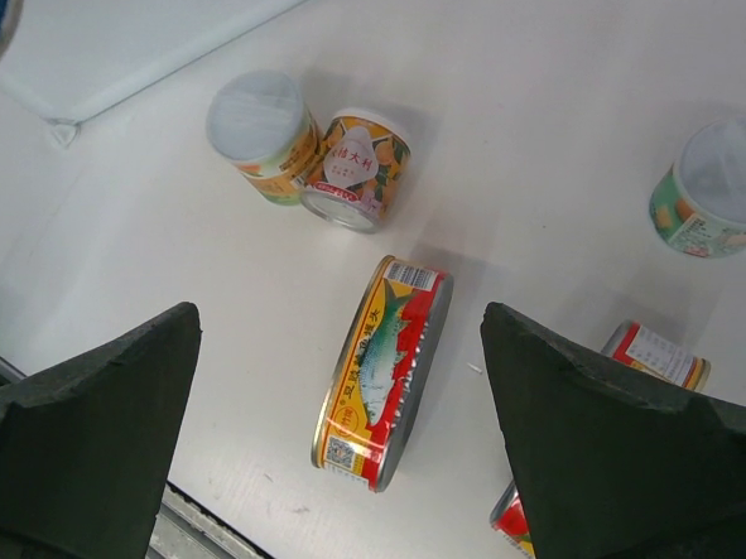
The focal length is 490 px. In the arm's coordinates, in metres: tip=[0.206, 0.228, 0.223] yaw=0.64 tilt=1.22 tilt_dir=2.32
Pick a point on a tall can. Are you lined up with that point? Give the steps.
Tall can: pixel (699, 198)
Spot straight below the gripper: (413, 361)
Error right in the picture ≈ 0.164 m
Error up in the picture ≈ 0.085 m
Picture right, in the arm's axes = (cos(yaw), sin(yaw)) = (cos(0.64), sin(0.64)) = (0.802, 0.597)
Picture up, in the arm's axes = (-sin(yaw), cos(yaw)) = (-0.597, 0.802)
Move = error right × picture right + error up × picture up = 0.164 × (0.802, 0.597) + 0.085 × (-0.597, 0.802) = (0.081, 0.166) m
Target = tip + move = (0.206, 0.228) + (0.081, 0.166) = (0.287, 0.394) m
Distance to move = √(0.081² + 0.166²) = 0.185 m
Lined up (within 0.02 m)? 0.185 ≥ 0.02, so no
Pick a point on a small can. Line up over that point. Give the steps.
Small can: pixel (261, 126)
Spot straight below the gripper: (413, 361)
Error right in the picture ≈ -0.099 m
Error up in the picture ≈ 0.163 m
Picture right, in the arm's axes = (cos(yaw), sin(yaw)) = (cos(0.64), sin(0.64)) = (0.802, 0.597)
Picture up, in the arm's axes = (-sin(yaw), cos(yaw)) = (-0.597, 0.802)
Move = error right × picture right + error up × picture up = -0.099 × (0.802, 0.597) + 0.163 × (-0.597, 0.802) = (-0.177, 0.072) m
Target = tip + move = (0.206, 0.228) + (-0.177, 0.072) = (0.029, 0.300) m
Distance to move = √((-0.177)² + 0.072²) = 0.191 m
Lined up before the move (within 0.02 m)? 0.191 ≥ 0.02, so no
